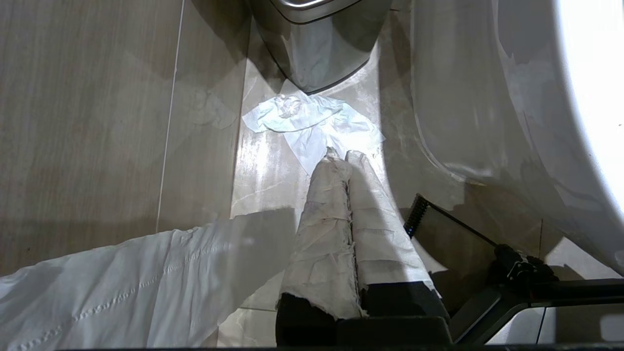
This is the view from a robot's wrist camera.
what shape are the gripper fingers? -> Long and narrow, tapering toward the tips
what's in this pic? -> A wrist-camera view of a bathroom-like space, with cloth-wrapped gripper fingers reaching down toward a crumpled white tissue-like piece on the floor, between a grey bin-like object and a big glossy white fixture.
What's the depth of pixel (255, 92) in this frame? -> 644mm
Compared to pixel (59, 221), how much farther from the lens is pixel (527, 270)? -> 231mm
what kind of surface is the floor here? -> It's a shiny, light-coloured tiled floor.
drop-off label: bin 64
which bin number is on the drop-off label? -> The drop-off label says bin 64.
